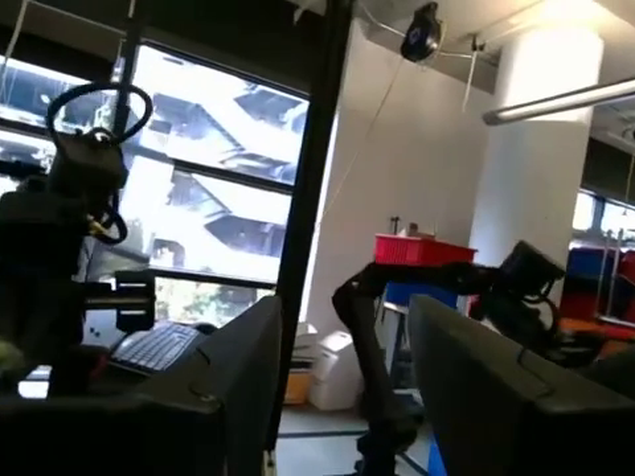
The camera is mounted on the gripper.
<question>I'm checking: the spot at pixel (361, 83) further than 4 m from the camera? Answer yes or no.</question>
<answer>No</answer>
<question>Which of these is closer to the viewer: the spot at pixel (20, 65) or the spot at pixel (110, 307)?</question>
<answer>The spot at pixel (110, 307)</answer>
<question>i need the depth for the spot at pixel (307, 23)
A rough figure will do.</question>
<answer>Approx. 3.2 m</answer>
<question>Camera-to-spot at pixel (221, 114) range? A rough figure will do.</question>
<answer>Approx. 3.1 m</answer>
